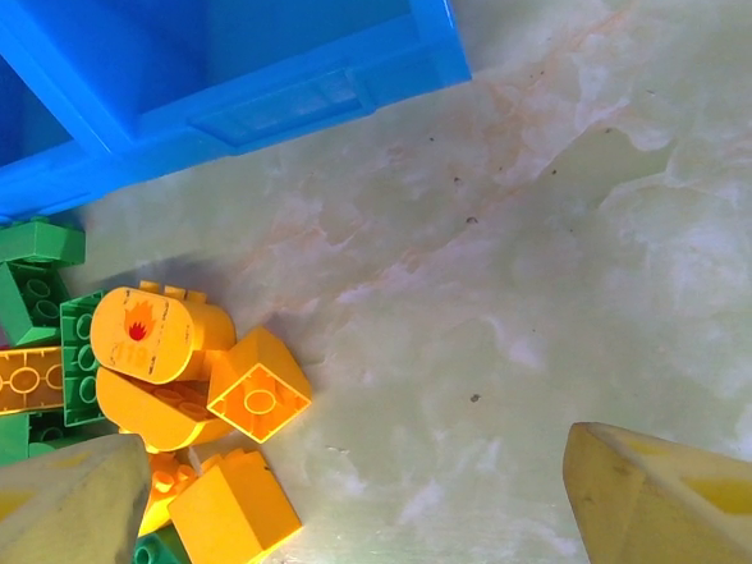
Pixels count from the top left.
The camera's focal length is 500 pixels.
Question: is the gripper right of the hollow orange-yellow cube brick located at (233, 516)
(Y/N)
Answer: Y

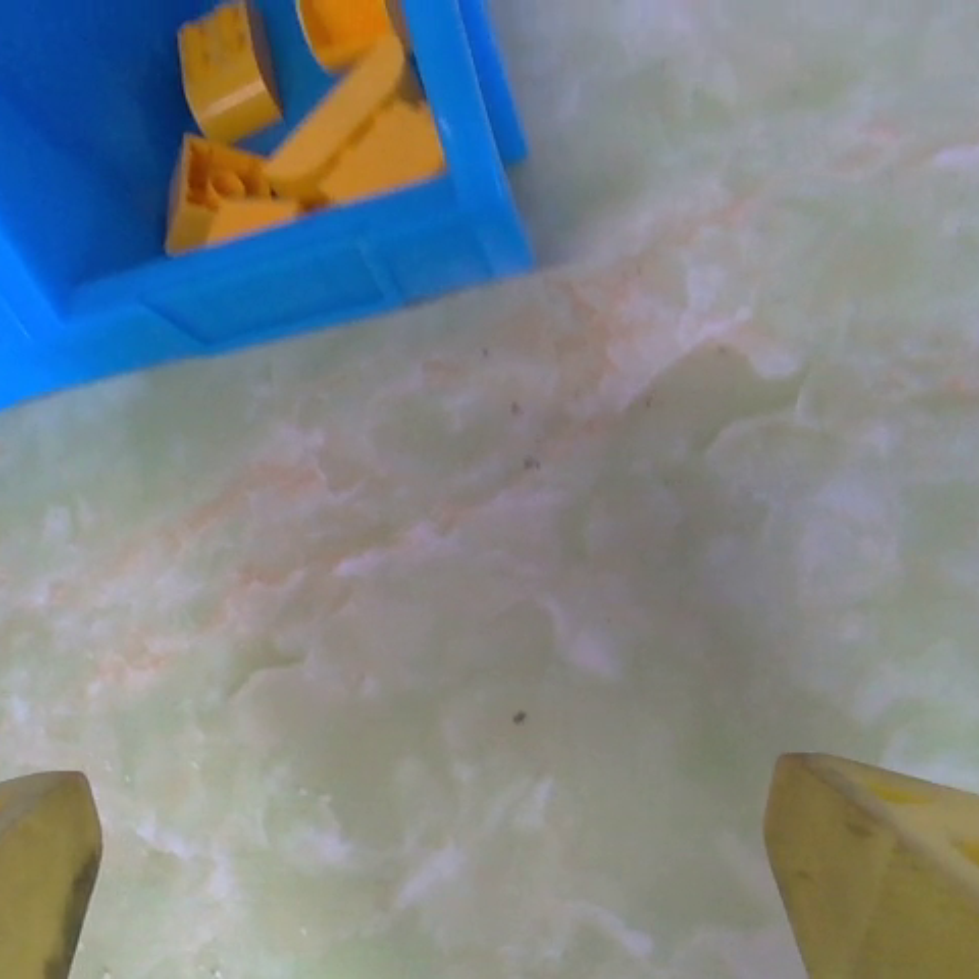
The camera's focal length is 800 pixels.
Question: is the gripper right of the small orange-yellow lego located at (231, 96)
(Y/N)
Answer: Y

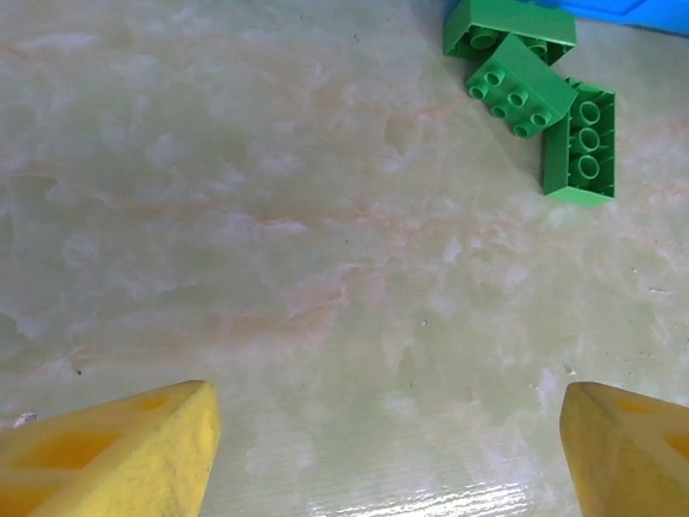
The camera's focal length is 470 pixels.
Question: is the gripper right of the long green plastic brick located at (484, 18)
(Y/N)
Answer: N

